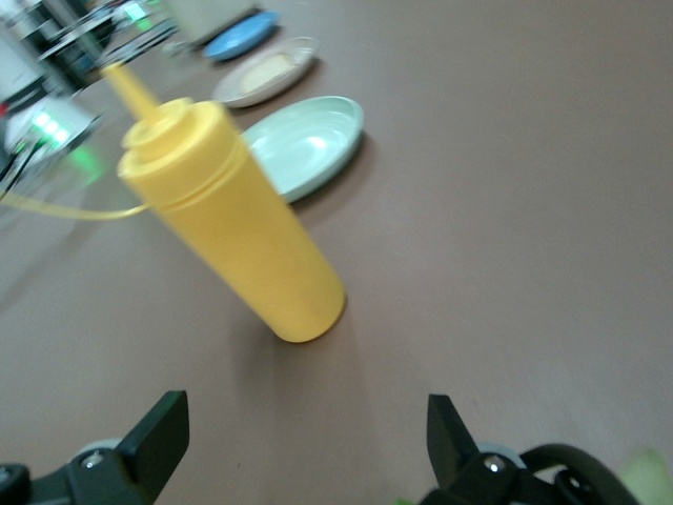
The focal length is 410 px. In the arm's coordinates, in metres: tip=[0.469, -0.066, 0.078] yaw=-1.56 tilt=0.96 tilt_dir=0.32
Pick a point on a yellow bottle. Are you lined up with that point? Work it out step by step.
Yellow bottle: pixel (226, 217)
Spot straight below the gripper: (380, 463)
Gap right in the image ≈ -0.037 m
Gap up in the image ≈ 0.096 m
Image right, in the arm's axes = (cos(yaw), sin(yaw)) = (cos(-1.56), sin(-1.56)) = (0.011, -1.000)
Image up, in the arm's axes = (-sin(yaw), cos(yaw)) = (1.000, 0.011)
Move = gap right × image right + gap up × image up = -0.037 × (0.011, -1.000) + 0.096 × (1.000, 0.011) = (0.096, 0.038) m
Goal = tip + move = (0.469, -0.066) + (0.096, 0.038) = (0.565, -0.028) m
Distance to move = √(0.096² + 0.038²) = 0.103 m
Lined up (within 0.02 m)? 0.103 ≥ 0.02, so no
